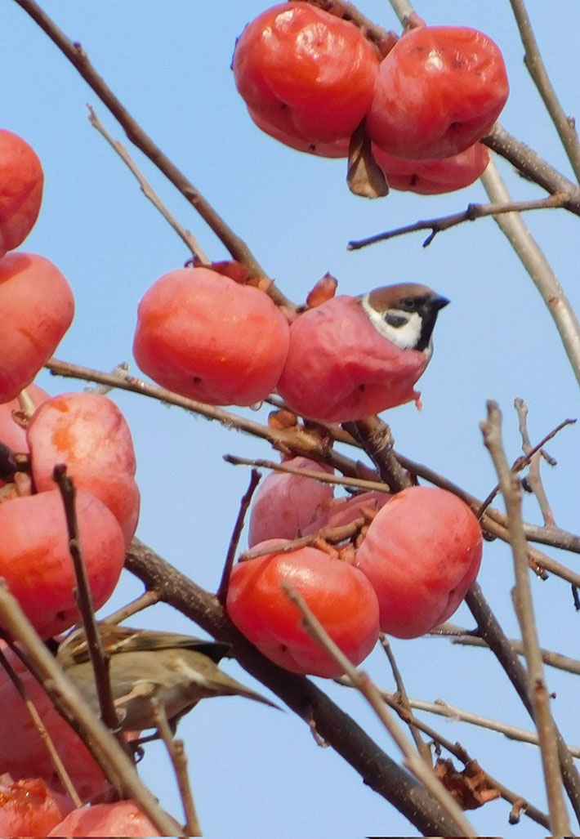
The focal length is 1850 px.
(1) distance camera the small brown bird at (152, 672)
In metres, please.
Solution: Somewhere near 0.912 m.
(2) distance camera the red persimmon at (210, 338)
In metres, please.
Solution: Somewhere near 0.757 m.
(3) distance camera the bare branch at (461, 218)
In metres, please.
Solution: Somewhere near 0.825 m.
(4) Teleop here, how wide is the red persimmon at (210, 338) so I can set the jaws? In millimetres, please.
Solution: I'd estimate 63 mm.
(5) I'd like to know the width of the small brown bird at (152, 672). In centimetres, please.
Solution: I'd put it at 4.9 cm.
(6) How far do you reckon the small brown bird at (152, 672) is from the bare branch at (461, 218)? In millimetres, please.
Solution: Straight line: 272 mm.
